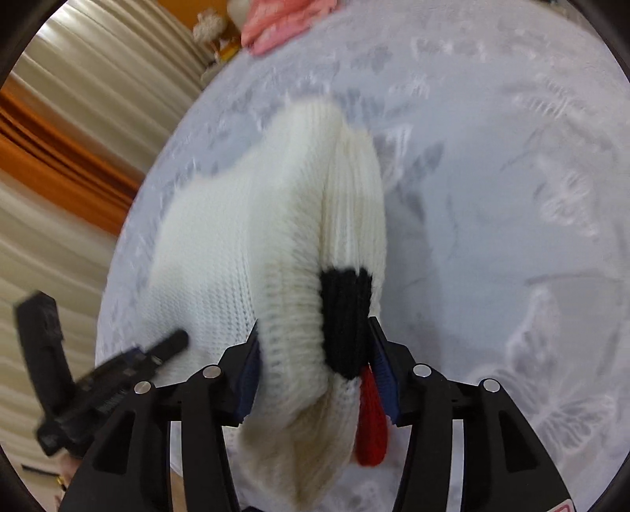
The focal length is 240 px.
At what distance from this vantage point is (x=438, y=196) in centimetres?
16.0

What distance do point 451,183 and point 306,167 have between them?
120 mm

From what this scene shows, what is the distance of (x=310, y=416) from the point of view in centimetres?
9.1

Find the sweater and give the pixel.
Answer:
[252,236]

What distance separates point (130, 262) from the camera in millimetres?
396

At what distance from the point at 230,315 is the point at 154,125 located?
1.58 meters

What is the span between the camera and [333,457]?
0.283 ft

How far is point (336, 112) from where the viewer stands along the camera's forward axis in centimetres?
12.9

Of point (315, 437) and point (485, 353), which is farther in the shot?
point (485, 353)

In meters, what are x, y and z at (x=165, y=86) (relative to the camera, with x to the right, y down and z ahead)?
(-1.017, -1.200, 1.066)

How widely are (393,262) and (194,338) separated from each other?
0.15 metres

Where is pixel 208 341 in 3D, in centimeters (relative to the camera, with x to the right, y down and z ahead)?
(-7.5, 5.3, 15.1)

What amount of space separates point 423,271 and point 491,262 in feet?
0.16

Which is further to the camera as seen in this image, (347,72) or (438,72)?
(347,72)

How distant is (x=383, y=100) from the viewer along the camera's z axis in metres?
0.23

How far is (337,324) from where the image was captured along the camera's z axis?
9.6 cm

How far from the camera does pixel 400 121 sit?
20.4 cm

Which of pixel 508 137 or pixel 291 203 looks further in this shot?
pixel 508 137
